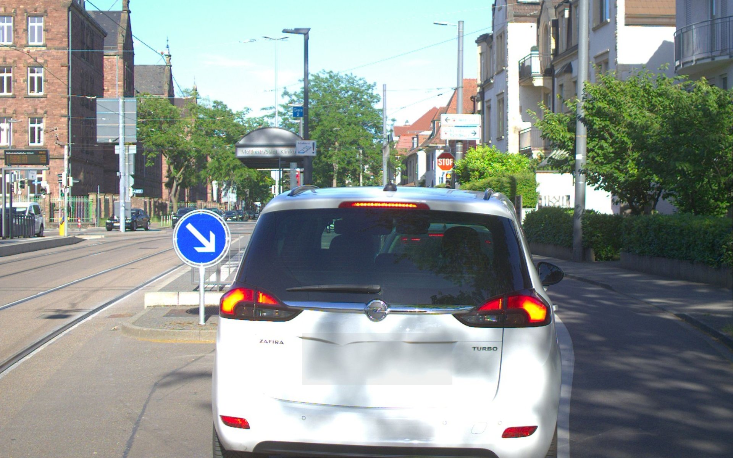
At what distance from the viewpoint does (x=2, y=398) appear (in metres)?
10.4

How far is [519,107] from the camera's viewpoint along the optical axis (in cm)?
6729

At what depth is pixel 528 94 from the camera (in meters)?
66.8

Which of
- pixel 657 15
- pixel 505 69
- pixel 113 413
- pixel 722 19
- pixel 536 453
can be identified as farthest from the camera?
pixel 505 69

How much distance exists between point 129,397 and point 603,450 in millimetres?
3857

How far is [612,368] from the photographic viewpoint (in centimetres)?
1287

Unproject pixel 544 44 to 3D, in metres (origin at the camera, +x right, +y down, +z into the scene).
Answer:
(9.21, -9.13, 66.79)

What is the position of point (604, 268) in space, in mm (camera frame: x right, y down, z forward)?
(5615, 1037, 30591)

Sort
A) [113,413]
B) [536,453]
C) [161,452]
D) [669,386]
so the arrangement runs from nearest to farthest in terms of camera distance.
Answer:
[536,453] < [161,452] < [113,413] < [669,386]

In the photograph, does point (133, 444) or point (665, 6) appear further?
point (665, 6)

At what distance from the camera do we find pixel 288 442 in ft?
20.5

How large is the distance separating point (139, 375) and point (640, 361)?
5233 millimetres

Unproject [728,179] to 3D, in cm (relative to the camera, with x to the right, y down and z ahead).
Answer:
(782, -95, 2809)

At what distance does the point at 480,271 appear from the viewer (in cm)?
621

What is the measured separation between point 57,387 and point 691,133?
2083 cm

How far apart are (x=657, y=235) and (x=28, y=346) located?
58.2 feet

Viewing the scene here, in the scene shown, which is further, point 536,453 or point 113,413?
point 113,413

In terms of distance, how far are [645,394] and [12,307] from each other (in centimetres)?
1139

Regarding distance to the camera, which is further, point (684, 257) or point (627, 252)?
point (627, 252)

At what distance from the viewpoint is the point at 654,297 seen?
2270 cm

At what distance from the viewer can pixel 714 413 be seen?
1025 centimetres

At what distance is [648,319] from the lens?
18.7 m

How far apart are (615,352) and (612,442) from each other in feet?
18.5
